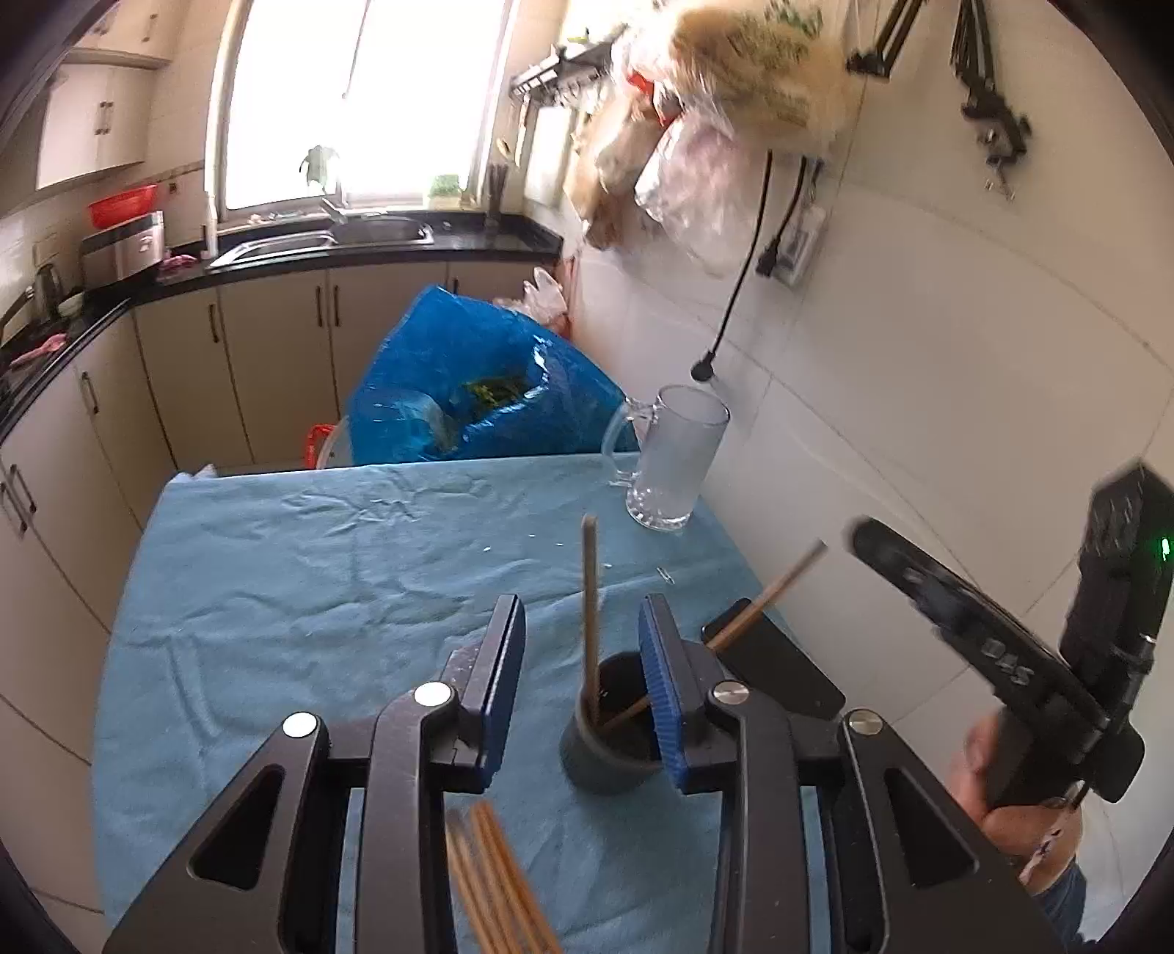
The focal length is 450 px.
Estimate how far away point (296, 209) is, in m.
1.291
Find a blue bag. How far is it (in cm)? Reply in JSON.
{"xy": [470, 379], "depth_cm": 76.9}
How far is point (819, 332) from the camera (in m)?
0.486
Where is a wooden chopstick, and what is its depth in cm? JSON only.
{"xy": [593, 643], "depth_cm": 24.5}
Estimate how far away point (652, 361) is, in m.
0.860
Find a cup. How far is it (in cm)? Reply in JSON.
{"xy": [687, 419], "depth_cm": 43.0}
